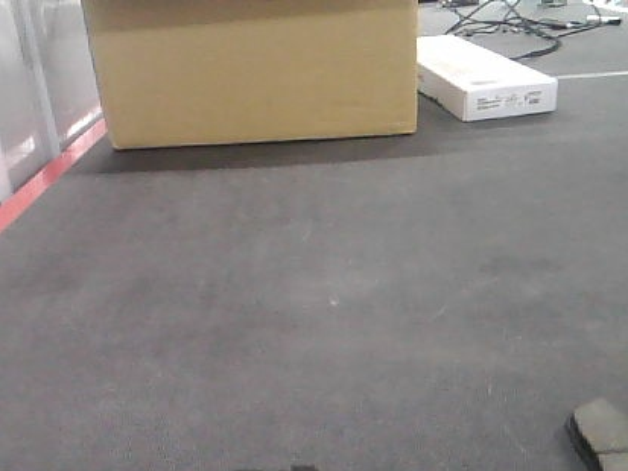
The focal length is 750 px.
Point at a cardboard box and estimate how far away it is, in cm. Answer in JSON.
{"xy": [251, 69], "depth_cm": 106.8}
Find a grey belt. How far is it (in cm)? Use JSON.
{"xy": [306, 303], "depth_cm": 62.2}
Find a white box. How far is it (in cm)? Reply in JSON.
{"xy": [485, 78], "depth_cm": 116.8}
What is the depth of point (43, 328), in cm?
61.8
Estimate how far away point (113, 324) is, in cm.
61.7
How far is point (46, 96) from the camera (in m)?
1.200
